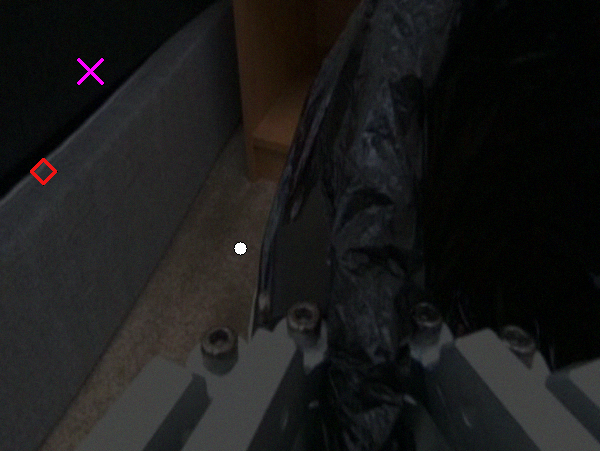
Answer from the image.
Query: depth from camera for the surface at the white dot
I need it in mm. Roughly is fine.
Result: About 637 millimetres.
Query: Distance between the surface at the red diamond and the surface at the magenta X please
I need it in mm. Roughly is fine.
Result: About 110 millimetres.
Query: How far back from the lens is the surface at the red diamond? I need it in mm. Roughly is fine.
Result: About 435 millimetres.
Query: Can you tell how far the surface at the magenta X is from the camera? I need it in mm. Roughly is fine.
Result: About 489 millimetres.
